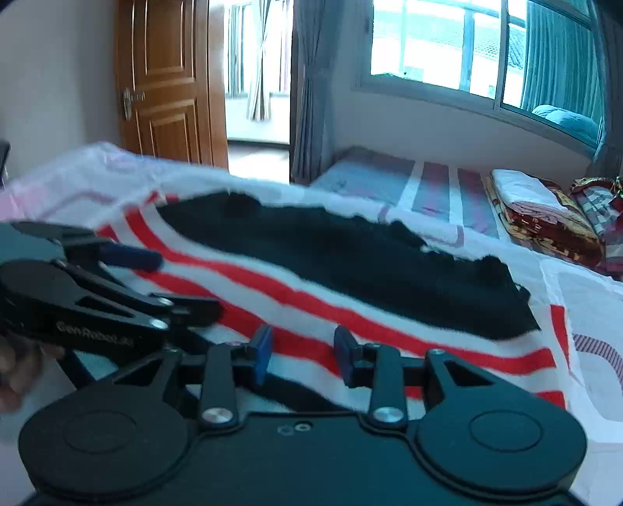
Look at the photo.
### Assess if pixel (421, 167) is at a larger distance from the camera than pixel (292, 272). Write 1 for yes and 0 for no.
1

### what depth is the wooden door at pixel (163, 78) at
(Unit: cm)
About 148.2 cm.

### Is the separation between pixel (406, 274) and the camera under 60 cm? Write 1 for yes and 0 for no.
1

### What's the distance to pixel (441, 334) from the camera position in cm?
About 18.5 cm.

